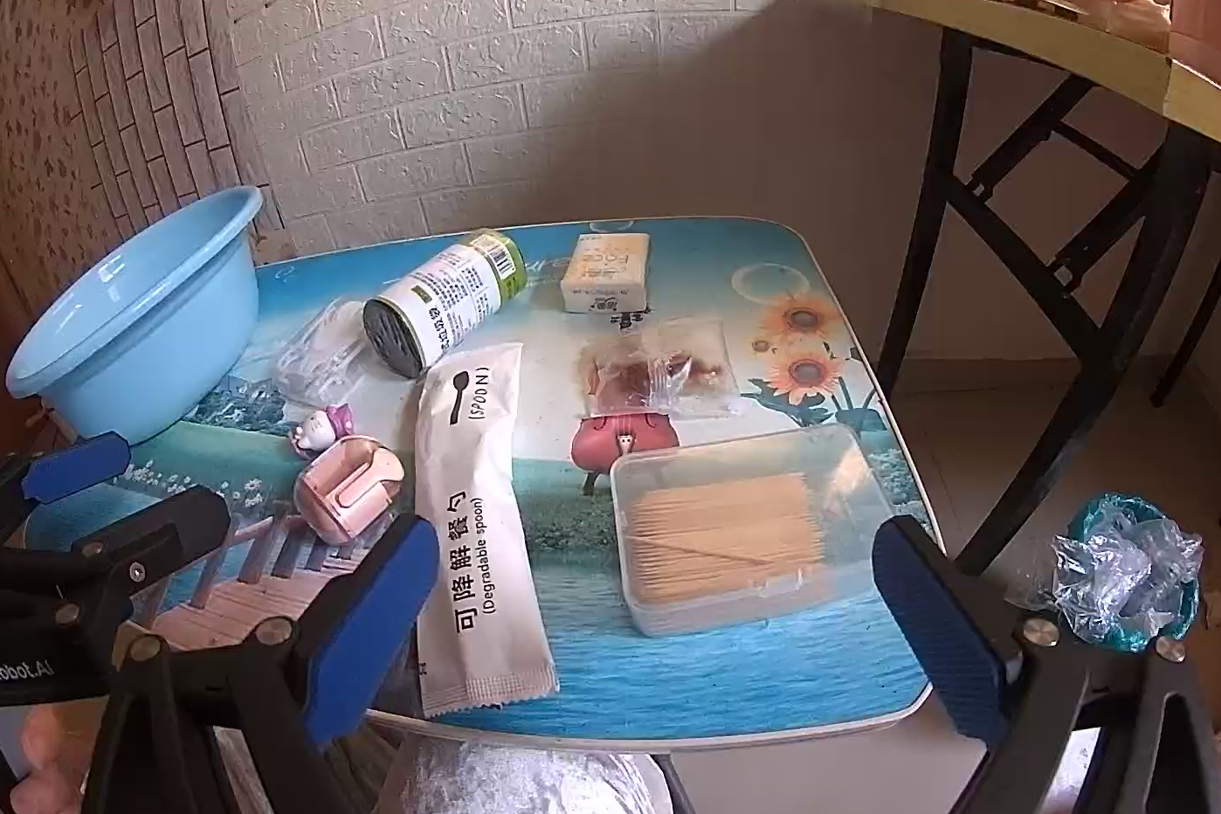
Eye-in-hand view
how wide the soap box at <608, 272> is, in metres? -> ~0.049 metres
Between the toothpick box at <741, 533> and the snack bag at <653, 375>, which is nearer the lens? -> The toothpick box
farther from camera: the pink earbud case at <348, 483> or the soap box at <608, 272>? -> The soap box
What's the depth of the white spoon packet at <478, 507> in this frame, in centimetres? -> ~18.1 centimetres
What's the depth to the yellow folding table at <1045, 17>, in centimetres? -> ~16.7 centimetres
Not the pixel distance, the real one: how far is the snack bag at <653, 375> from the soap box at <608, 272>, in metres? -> ~0.085 metres
